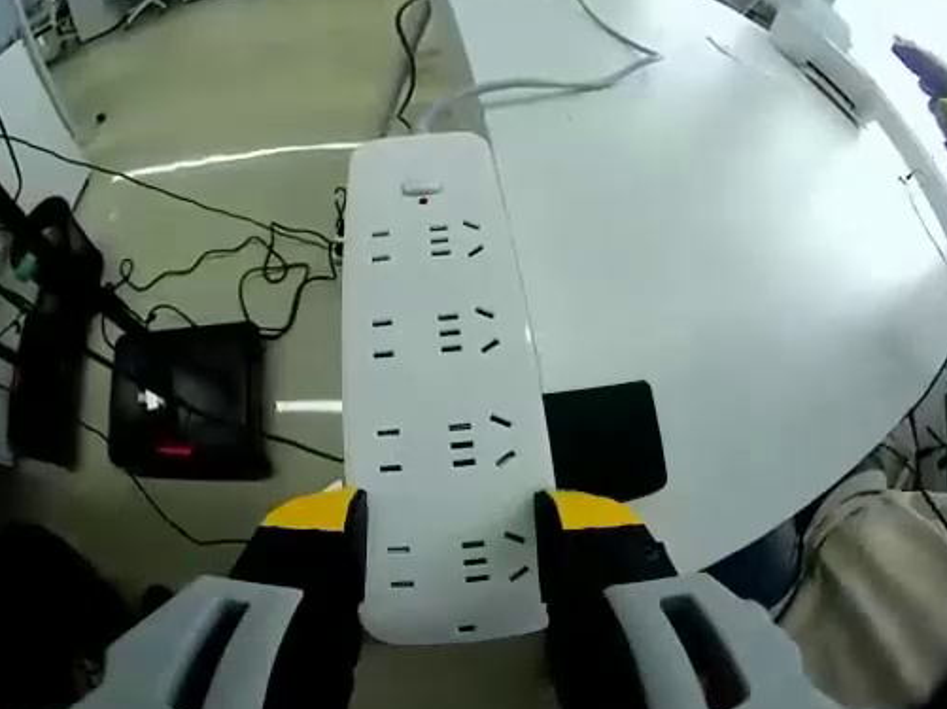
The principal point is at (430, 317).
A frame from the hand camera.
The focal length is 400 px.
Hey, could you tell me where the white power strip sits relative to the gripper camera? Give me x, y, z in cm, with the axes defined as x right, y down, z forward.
(-0.2, 2.1, 14.2)
